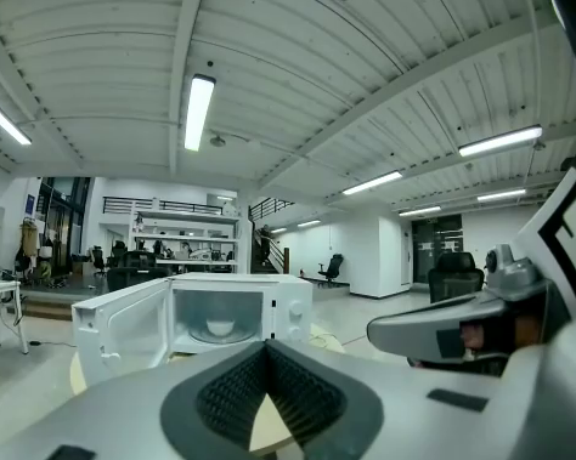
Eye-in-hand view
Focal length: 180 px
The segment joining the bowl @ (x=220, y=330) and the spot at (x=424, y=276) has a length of 6.92 m.
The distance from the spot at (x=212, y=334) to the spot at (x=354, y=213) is 5.50 m.
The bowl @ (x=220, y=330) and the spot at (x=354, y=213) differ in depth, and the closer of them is the bowl @ (x=220, y=330).
